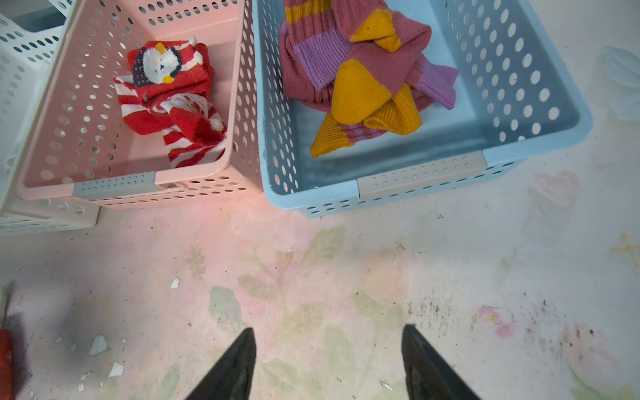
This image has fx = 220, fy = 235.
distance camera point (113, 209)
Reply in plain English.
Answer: That's 28.8 cm.
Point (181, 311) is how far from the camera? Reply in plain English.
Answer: Point (181, 311) sits about 23.7 cm away.
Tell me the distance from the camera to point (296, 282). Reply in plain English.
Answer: Close to 22.5 cm.
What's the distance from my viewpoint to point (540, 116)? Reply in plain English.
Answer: It's roughly 16.6 cm from the lens.
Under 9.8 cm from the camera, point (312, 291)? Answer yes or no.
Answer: no
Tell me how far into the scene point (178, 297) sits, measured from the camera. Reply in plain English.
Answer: 24.2 cm or so.
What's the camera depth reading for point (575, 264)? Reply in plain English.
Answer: It's 19.1 cm away.
